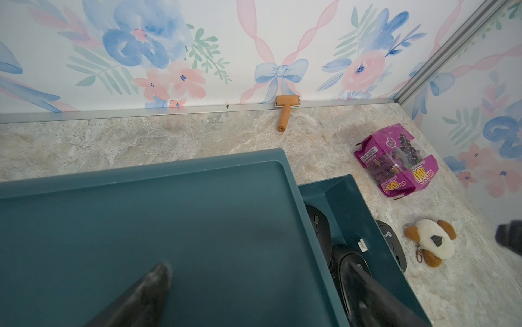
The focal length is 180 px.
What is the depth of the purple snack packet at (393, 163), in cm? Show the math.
True size ≈ 11.8 cm
Opposite edges: (374, 179), (415, 147)
Size in pixels = √((415 − 374)² + (179 − 147)²) = 52 px
Depth = focal length × true size / size in pixels = 180 × 11.8 / 52 = 40.8 cm
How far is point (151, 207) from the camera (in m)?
0.110
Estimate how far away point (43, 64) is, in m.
0.315
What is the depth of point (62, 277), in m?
0.088
